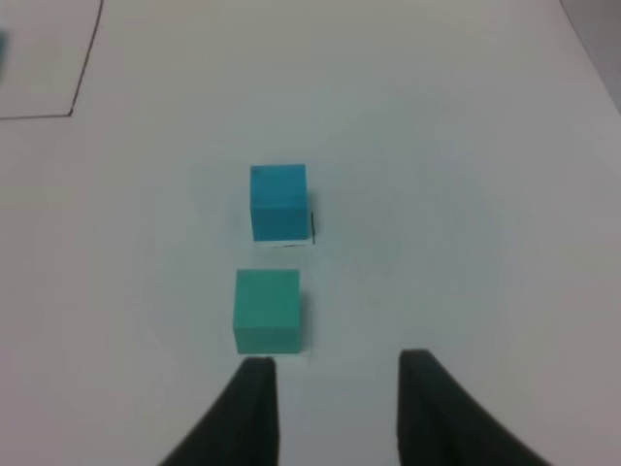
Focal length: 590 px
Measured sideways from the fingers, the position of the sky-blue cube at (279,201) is 1.6 cm left.
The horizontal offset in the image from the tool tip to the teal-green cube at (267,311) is 2.4 cm left.
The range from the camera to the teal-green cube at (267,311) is 36.1 cm.
